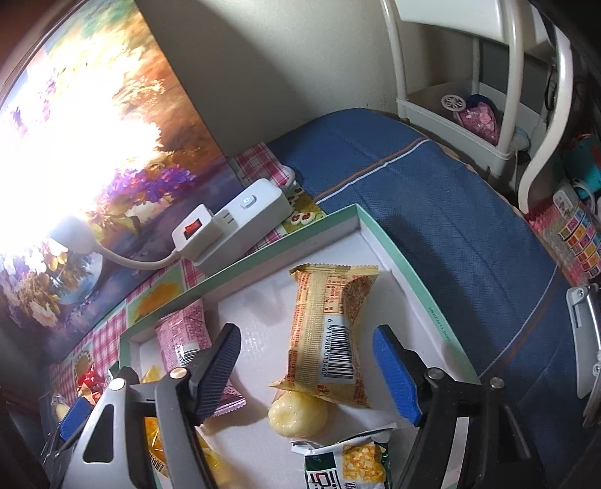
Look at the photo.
[request] What's the camera's distance to the spot at pixel column 467, row 376?
[reply] about 10.8 cm
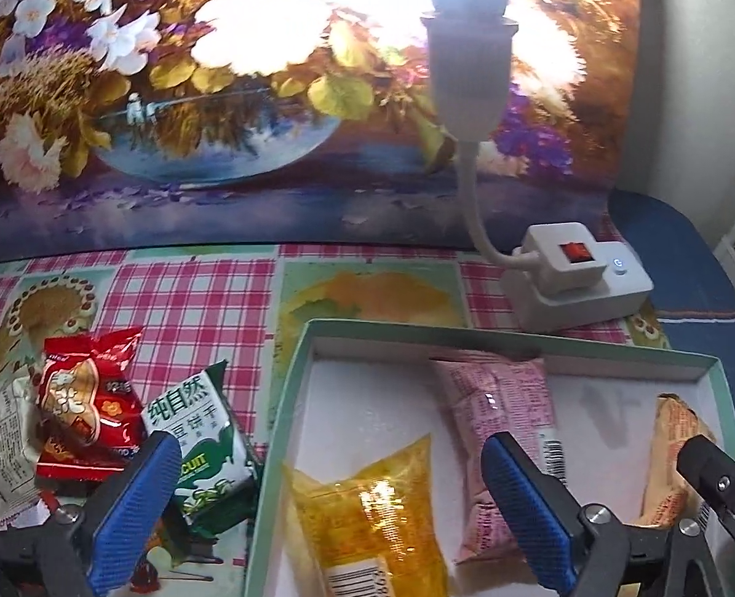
[request] What's the camera's distance to the spot at pixel column 581, row 431?
[reply] about 18.0 cm
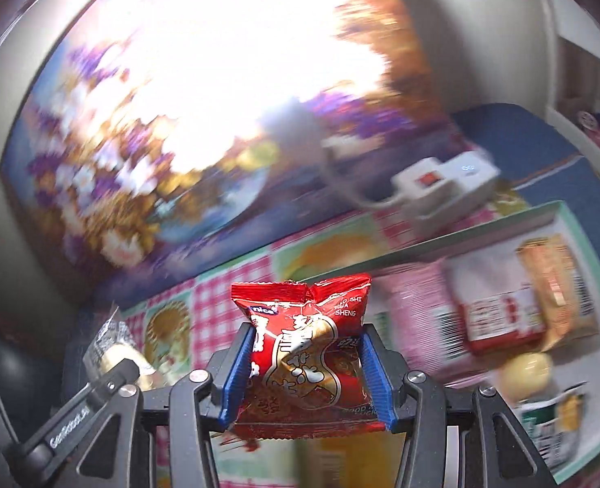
[request] What's the camera's distance to the spot at pixel column 403, row 133?
[reply] about 22.1 cm
